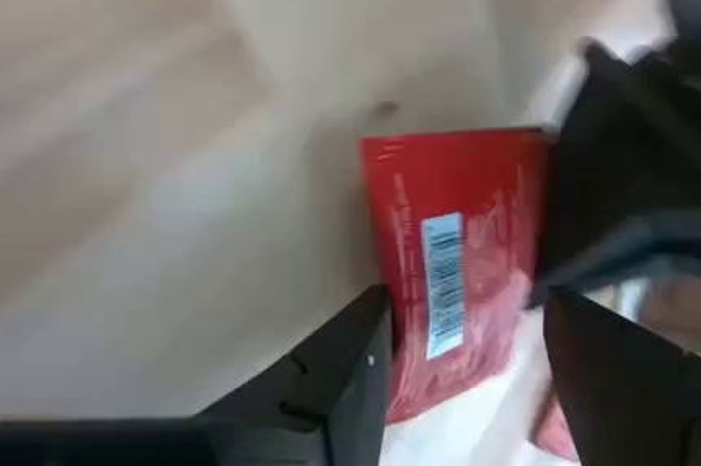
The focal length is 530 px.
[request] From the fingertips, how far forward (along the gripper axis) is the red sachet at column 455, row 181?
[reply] I'd say 21mm.
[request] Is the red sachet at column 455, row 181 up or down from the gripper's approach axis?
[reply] Go up.
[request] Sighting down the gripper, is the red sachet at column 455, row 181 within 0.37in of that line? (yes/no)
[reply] no
